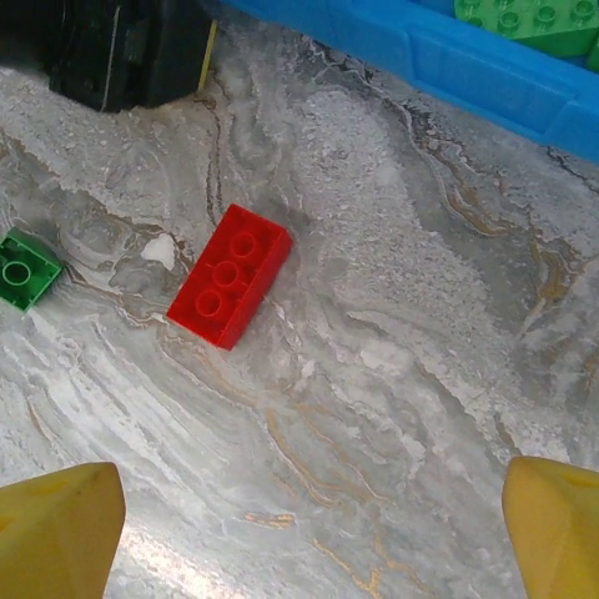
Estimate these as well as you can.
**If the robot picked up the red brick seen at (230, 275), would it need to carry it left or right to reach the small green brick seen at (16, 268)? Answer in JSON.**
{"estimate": "left"}

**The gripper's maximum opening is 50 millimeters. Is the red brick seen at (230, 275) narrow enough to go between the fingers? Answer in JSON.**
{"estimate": true}

